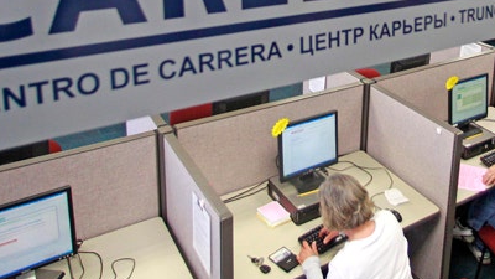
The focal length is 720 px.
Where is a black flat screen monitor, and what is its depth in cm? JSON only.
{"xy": [19, 239], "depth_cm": 270.3}
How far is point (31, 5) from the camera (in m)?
1.27
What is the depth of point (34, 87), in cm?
129.7
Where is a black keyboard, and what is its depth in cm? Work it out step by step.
Pixel: (319, 238)
Opposite edges: (298, 237), (345, 239)
Size in the image = sqrt((345 - 298)**2 + (239 - 237)**2) = 47 px
Actual size ~ 20.4 cm
Depth = focal length * actual size / size in the image = 720 * 20.4 / 47 = 312.5 cm
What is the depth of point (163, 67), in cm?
135.8
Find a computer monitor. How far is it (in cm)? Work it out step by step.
Pixel: (308, 150)
Opposite edges: (292, 184), (327, 112)
Size in the image = sqrt((327 - 292)**2 + (184 - 112)**2) = 80 px
Actual size ~ 37.9 cm
Depth = focal length * actual size / size in the image = 720 * 37.9 / 80 = 341.1 cm
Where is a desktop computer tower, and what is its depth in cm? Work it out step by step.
Pixel: (293, 201)
Opposite edges: (267, 181), (318, 216)
Size in the image = sqrt((318 - 267)**2 + (216 - 181)**2) = 62 px
Actual size ~ 28.2 cm
Depth = focal length * actual size / size in the image = 720 * 28.2 / 62 = 327.5 cm
